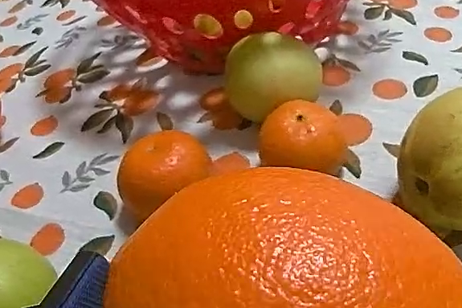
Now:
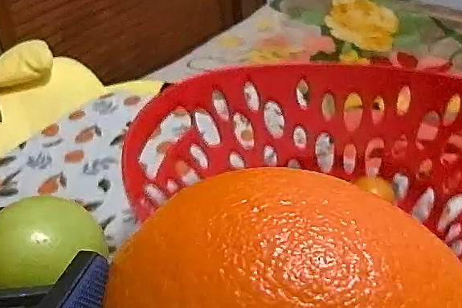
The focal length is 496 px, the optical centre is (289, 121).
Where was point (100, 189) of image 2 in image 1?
[33, 34]
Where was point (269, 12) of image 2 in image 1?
out of view
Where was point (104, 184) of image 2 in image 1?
[36, 31]
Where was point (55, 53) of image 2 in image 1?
out of view
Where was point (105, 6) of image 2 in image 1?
out of view
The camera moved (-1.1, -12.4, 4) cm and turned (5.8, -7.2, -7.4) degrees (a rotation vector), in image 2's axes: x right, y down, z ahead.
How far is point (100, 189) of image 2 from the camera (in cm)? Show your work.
Same point in image 1: (33, 34)
Lens distortion: too large to triangulate
Estimated depth: about 41.1 cm
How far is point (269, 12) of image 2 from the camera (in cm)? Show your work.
Same point in image 1: out of view, so can't triangulate
Estimated depth: about 136.6 cm
